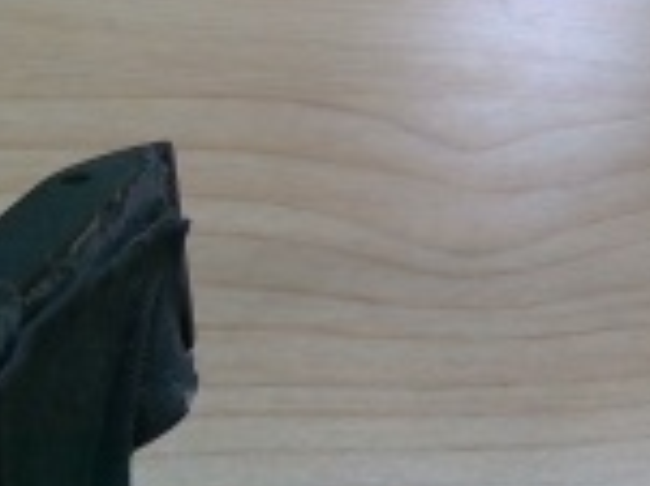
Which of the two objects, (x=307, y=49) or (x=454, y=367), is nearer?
(x=454, y=367)

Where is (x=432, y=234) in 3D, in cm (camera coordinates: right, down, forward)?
(1.8, -0.1, 15.7)

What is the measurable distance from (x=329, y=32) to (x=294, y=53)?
0.034 ft

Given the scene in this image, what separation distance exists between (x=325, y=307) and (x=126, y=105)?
0.186ft

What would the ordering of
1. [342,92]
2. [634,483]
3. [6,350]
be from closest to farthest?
[6,350] → [634,483] → [342,92]

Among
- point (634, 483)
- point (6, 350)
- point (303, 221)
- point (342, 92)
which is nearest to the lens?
point (6, 350)

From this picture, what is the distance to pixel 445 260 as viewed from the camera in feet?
0.504

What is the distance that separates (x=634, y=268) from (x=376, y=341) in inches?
1.84

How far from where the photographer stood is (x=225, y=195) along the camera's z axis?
16.2 centimetres

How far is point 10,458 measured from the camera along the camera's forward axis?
0.231ft

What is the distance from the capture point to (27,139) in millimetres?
168

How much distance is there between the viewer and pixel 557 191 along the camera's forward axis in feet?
0.541

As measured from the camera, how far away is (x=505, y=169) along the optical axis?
0.168 m

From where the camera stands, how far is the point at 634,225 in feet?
0.525

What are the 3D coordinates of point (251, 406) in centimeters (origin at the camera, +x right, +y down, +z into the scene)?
(-0.9, 2.3, 13.6)

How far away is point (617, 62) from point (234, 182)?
86 mm

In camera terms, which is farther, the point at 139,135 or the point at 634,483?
the point at 139,135

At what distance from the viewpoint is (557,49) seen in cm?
19.2

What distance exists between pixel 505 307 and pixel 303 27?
7.8 cm

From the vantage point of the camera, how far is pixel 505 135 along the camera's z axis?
174 millimetres

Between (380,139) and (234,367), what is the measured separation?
5.4 cm

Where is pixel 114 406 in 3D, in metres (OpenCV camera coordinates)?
(-0.017, 0.014, 0.085)
